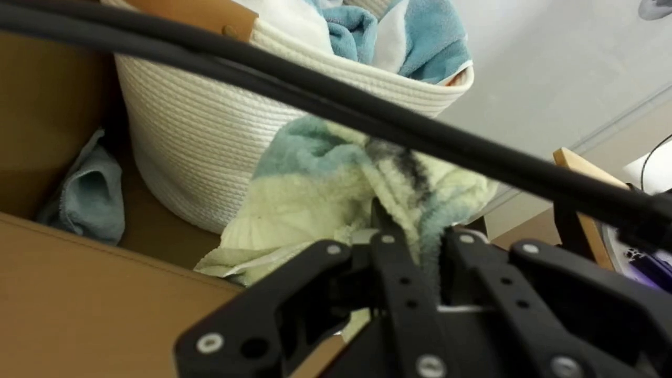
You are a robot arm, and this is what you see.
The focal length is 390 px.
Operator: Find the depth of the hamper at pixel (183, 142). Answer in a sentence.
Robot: The depth at the hamper at pixel (183, 142) is 0.438 meters.
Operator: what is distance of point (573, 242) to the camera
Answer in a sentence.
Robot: The distance between the lens and point (573, 242) is 0.684 meters.
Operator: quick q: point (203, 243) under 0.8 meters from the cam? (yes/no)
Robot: Yes
